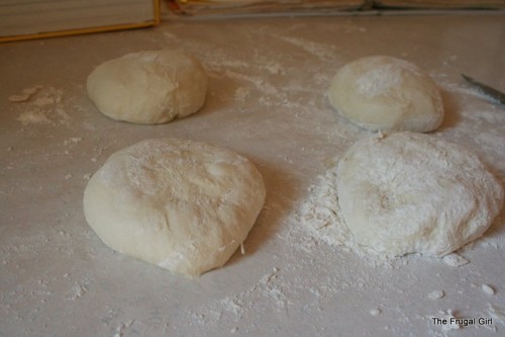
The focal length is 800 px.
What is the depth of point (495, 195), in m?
0.649
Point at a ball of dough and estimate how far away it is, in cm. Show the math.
Location: (175, 203)
Edges: (84, 201), (262, 205)
Size in pixels = √((262 - 84)² + (205 - 201)²) = 178 px
True size ≈ 13.5 cm
Depth = focal length · true size / size in pixels = 800 · 13.5 / 178 = 60.7 cm
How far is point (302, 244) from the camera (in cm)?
62.3
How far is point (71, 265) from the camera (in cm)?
59.5
